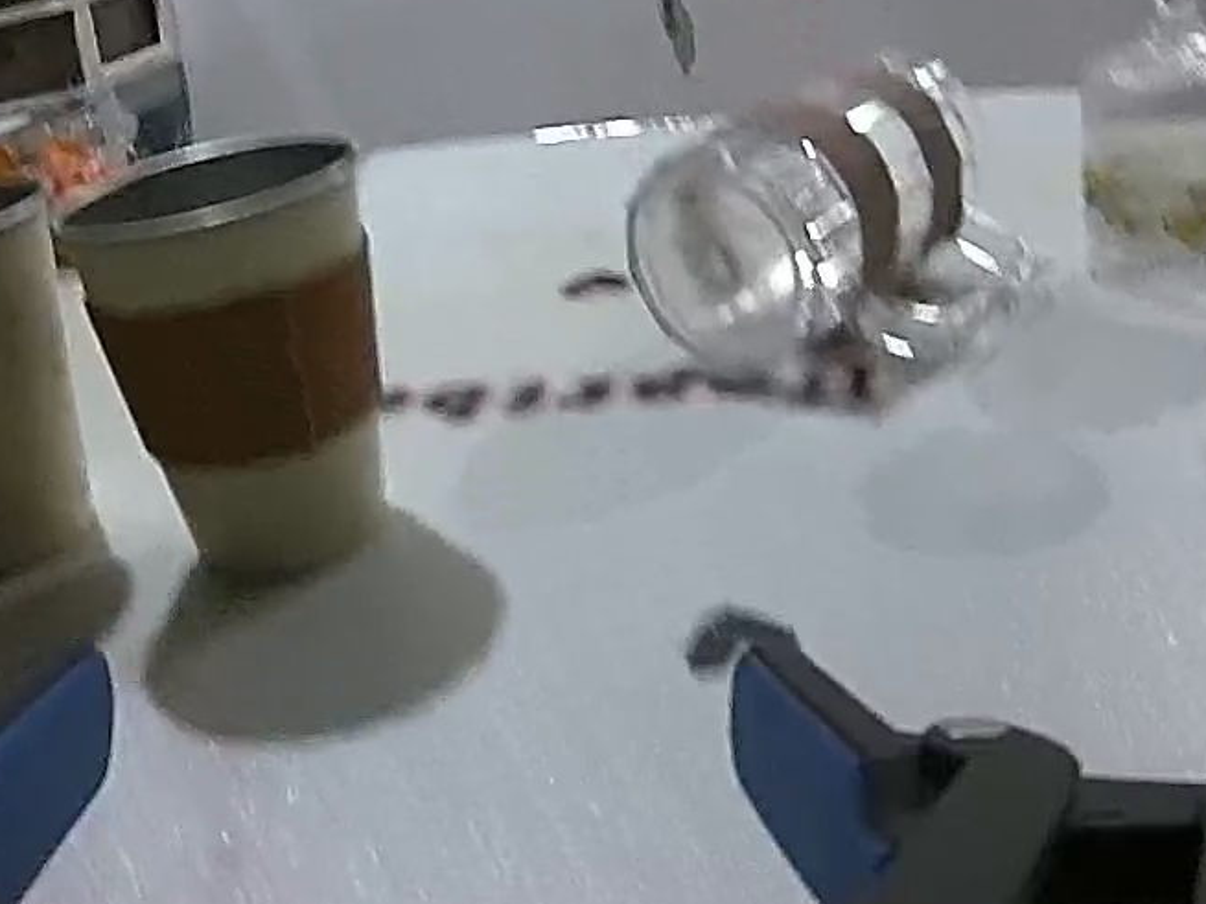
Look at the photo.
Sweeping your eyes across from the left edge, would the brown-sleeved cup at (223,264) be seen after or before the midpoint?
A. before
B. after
A
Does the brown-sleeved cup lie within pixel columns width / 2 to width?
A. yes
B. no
B
